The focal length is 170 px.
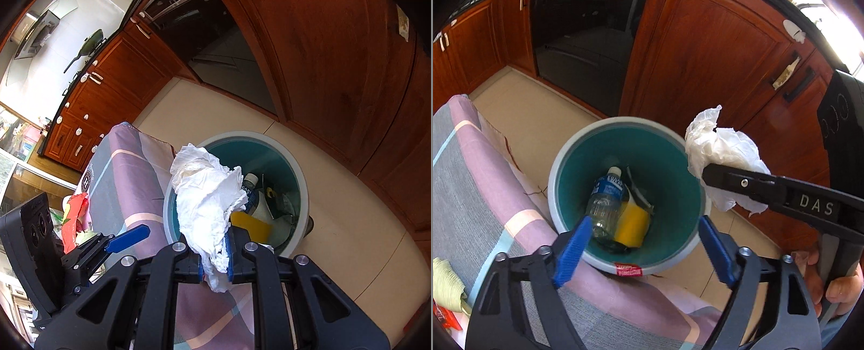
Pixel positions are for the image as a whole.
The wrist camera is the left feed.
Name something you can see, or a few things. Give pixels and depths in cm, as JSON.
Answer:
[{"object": "crumpled tissue", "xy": [207, 199], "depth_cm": 9.7}]

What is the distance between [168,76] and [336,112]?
4.454 feet

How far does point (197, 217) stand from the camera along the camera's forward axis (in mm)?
91

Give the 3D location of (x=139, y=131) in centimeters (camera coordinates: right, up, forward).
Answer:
(-27.6, 15.6, 54.4)

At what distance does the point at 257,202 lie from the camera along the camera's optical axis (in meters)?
0.340

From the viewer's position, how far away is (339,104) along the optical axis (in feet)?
0.868

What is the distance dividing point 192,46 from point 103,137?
3.758ft

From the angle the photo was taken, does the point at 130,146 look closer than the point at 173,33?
Yes

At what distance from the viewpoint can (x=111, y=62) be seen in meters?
0.862

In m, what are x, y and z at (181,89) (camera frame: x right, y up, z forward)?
(-0.275, 0.700, 1.224)

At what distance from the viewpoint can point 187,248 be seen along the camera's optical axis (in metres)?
0.080

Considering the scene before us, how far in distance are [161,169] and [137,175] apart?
12.7 cm

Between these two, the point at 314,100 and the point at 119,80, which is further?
the point at 119,80

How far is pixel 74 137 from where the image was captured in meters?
1.017

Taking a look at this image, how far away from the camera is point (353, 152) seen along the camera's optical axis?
1.129 feet

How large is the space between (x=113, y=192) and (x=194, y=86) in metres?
1.126

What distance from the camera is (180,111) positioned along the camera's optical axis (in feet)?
3.675

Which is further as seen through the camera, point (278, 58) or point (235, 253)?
point (278, 58)
